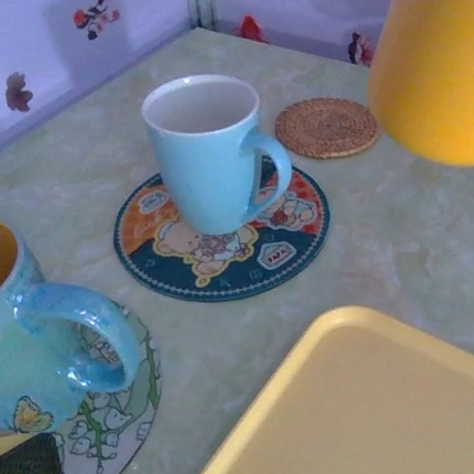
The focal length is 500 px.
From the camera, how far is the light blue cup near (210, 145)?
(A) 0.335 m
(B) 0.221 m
(A)
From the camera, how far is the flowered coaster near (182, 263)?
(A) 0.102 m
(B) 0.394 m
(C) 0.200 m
(B)
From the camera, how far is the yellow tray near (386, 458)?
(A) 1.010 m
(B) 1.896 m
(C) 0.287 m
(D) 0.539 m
(C)
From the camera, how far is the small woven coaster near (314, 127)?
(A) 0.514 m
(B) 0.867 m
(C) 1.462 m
(A)
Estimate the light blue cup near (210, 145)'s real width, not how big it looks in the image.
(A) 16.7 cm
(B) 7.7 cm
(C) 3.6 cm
(B)
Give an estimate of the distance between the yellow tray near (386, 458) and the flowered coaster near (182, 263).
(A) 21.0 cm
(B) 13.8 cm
(A)
